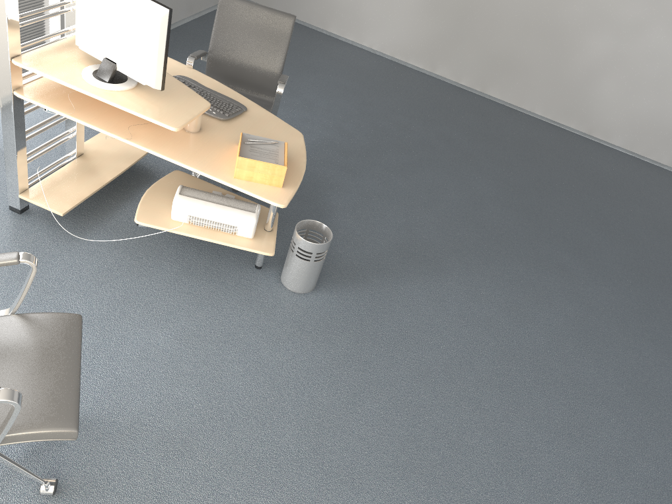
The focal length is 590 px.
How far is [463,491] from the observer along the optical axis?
2.61 m

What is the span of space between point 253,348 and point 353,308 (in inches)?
26.8

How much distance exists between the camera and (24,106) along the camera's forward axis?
289 cm

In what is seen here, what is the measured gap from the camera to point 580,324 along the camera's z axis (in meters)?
3.81

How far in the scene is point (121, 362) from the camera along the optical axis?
263 centimetres

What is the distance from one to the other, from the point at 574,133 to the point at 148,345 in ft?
17.9

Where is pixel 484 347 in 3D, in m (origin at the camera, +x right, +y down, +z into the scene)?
(0.86, 0.55, 3.38)

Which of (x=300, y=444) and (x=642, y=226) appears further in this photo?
(x=642, y=226)

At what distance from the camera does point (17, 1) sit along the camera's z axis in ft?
8.32

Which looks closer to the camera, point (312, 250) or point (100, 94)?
point (100, 94)

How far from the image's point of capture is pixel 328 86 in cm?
562

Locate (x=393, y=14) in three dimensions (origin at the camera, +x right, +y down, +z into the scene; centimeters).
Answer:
(63, -261, 644)

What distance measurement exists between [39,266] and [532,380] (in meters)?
2.69

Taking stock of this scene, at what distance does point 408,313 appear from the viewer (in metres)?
3.42

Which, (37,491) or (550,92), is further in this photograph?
(550,92)

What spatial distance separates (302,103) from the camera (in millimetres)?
5183

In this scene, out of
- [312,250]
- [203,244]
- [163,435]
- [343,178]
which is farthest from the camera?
[343,178]

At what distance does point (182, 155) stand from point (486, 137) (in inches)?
150

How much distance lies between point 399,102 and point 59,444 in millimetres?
4505

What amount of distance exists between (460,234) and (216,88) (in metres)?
2.00

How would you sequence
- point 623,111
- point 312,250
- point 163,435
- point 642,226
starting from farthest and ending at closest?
1. point 623,111
2. point 642,226
3. point 312,250
4. point 163,435

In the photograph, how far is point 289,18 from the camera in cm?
366

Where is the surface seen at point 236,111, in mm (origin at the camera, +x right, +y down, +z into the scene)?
(-528, -747, 3123)
